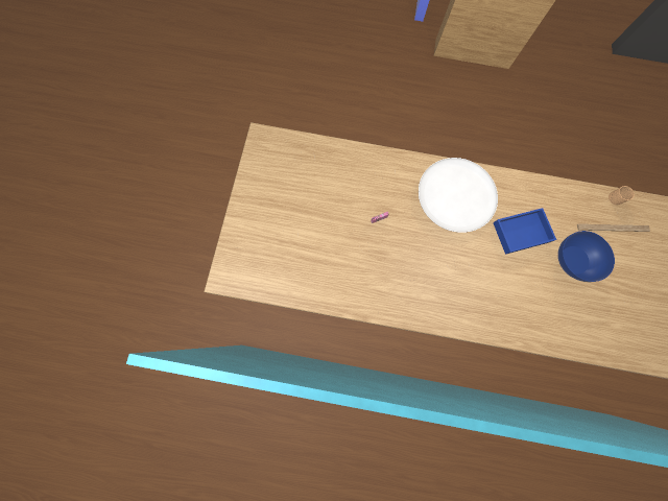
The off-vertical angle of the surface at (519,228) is 90 deg.
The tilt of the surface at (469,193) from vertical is 90 deg.
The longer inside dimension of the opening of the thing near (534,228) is 14 cm.
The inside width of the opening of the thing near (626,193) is 4 cm.
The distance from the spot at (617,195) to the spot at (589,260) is 22 cm.
